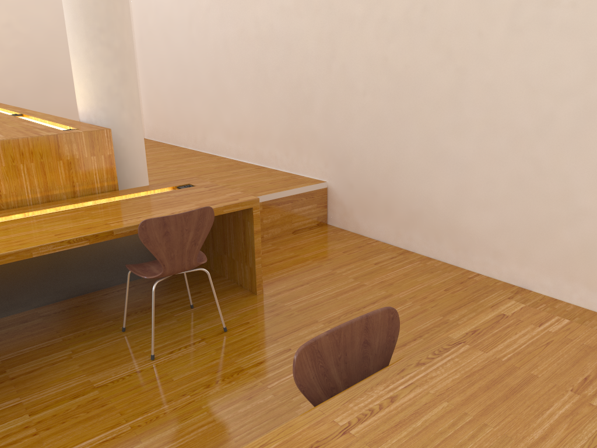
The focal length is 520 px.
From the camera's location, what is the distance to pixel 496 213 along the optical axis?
127 inches

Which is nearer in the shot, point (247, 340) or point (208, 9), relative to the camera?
point (247, 340)

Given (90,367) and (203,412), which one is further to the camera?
(90,367)

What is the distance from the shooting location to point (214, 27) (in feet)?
17.1

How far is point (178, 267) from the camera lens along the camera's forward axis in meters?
2.50

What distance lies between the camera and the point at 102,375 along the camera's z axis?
237 cm

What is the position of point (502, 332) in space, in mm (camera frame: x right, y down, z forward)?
(587, 312, 1489)

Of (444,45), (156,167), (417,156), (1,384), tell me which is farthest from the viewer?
(156,167)

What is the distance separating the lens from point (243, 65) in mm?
4964

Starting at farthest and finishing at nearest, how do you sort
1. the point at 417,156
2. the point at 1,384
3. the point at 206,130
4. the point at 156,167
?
the point at 206,130 → the point at 156,167 → the point at 417,156 → the point at 1,384

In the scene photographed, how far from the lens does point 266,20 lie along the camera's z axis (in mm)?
4569

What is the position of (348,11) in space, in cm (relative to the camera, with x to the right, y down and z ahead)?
(37, -157, 381)

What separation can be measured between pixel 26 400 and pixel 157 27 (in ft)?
16.5

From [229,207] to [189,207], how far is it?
220 millimetres

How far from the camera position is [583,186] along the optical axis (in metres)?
2.79

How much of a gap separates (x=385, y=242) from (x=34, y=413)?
2.64 m

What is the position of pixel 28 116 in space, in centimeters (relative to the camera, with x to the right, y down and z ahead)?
(-211, -84, 404)

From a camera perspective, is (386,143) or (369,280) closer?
(369,280)

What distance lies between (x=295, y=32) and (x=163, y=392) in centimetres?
316

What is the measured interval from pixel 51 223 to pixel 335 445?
6.78 feet

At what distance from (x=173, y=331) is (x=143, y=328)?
172mm

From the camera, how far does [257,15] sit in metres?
4.64

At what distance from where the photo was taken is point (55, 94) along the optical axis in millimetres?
6242
